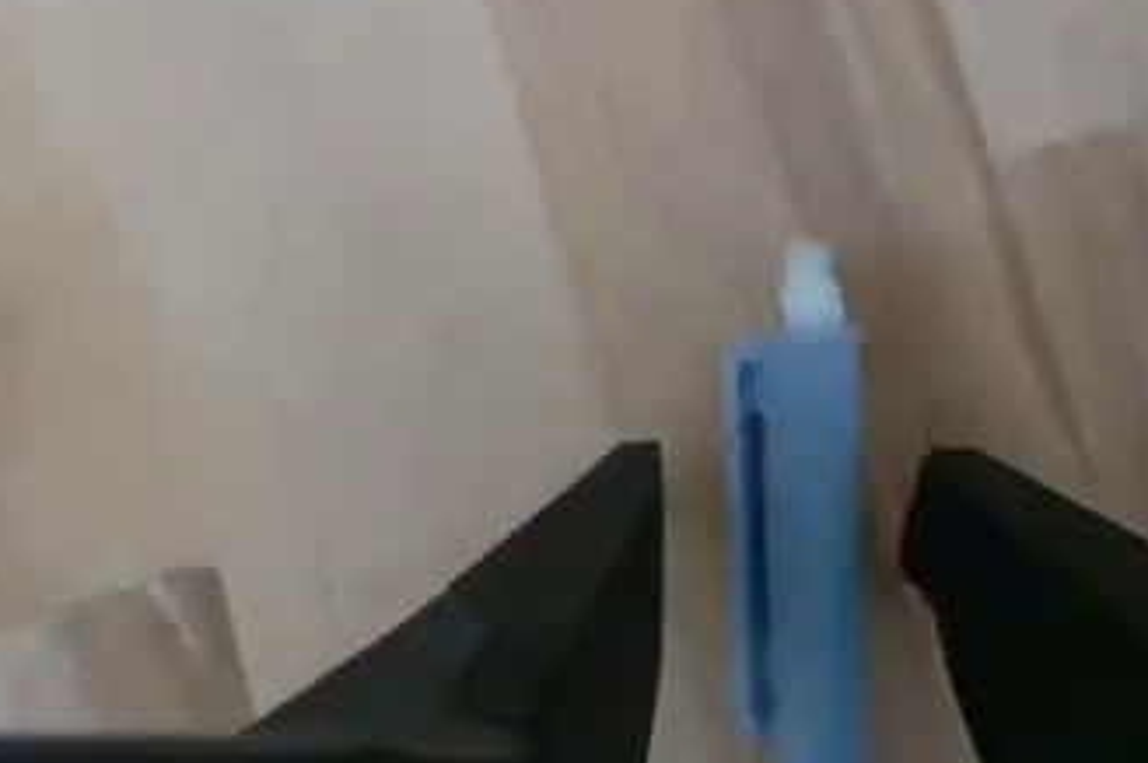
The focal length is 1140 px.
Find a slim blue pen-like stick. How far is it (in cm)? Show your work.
Position in the image: (792, 561)
Opposite edges: (731, 589), (864, 585)
Size in the image = sqrt((864 - 731)^2 + (589 - 585)^2) = 133 px
Actual size: about 1.3 cm
Distance = focal length * actual size / size in the image = 1140 * 1.3 / 133 = 11.1 cm
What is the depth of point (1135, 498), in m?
0.10
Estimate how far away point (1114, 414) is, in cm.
10.2
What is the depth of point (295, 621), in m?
0.11
